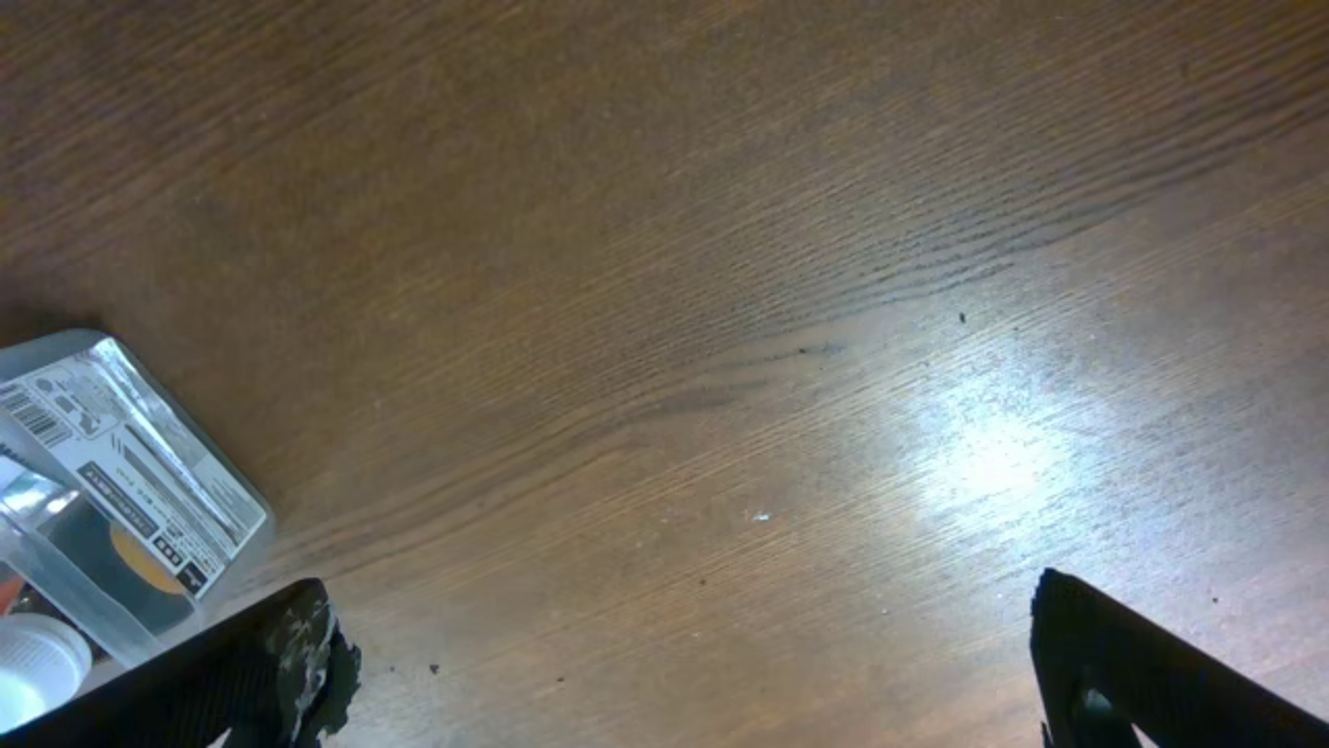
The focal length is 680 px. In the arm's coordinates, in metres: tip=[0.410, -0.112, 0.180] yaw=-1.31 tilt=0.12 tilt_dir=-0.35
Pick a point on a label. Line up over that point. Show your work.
Label: pixel (158, 485)
Spot straight below the gripper: (629, 306)
Gap right in the image ≈ -0.170 m
Gap up in the image ≈ -0.054 m
Image right, in the arm's axes = (cos(yaw), sin(yaw)) = (cos(-1.31), sin(-1.31)) = (0.258, -0.966)
Image up, in the arm's axes = (-sin(yaw), cos(yaw)) = (0.966, 0.258)
Move = gap right * image right + gap up * image up = -0.170 * (0.258, -0.966) + (-0.054) * (0.966, 0.258) = (-0.096, 0.150) m
New position = tip + move = (0.410, -0.112) + (-0.096, 0.150) = (0.314, 0.038) m
Length of the move = sqrt((-0.096)^2 + 0.150^2) = 0.178 m
Lined up before moving (within 0.02 m)? 0.178 >= 0.02, so no
